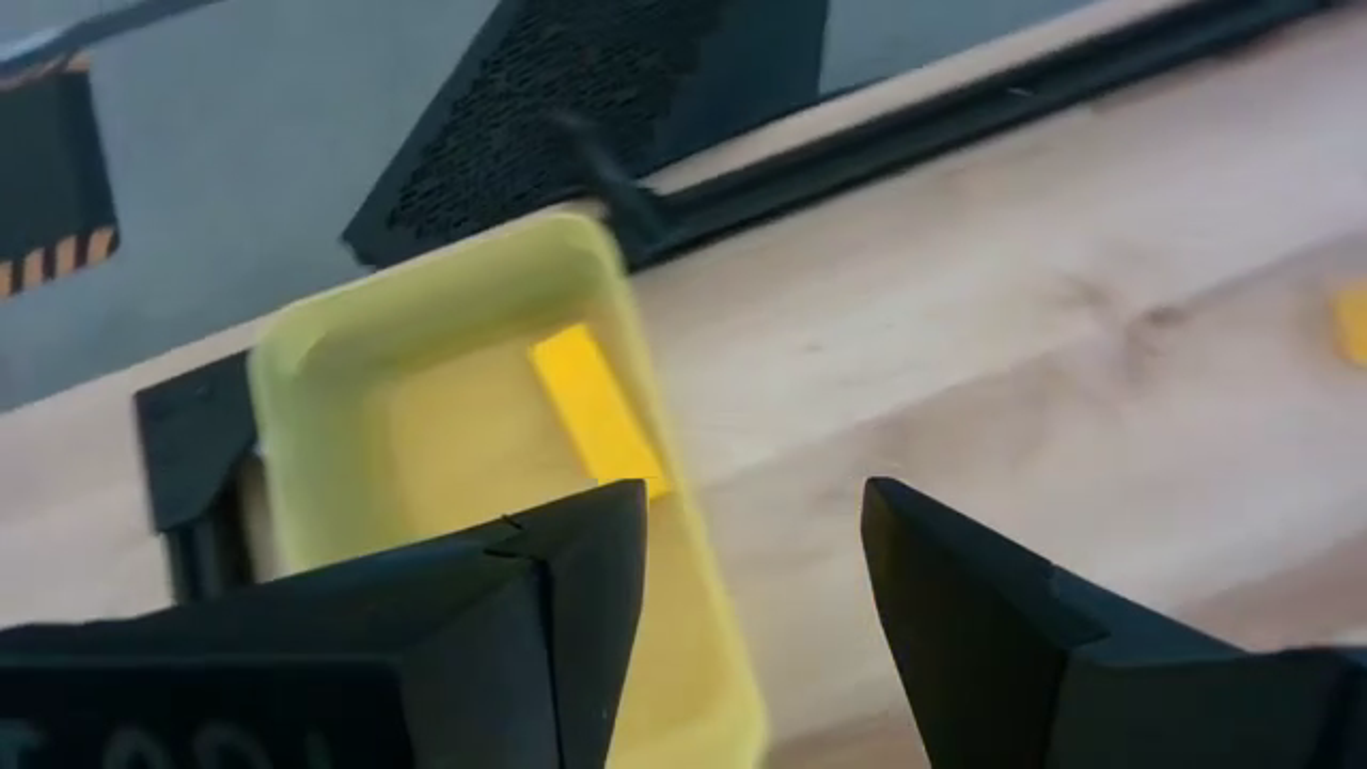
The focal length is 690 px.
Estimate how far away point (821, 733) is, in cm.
24.9
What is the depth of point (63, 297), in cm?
126.0
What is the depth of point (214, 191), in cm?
128.6
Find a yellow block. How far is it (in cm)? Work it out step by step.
Position in the image: (609, 438)
Endpoints: (570, 434), (629, 403)
Apparent size = sqrt((629 - 570)^2 + (434 - 403)^2) = 67 px
Real size: about 2.6 cm
Distance = focal length * real size / apparent size = 690 * 2.6 / 67 = 26.8 cm
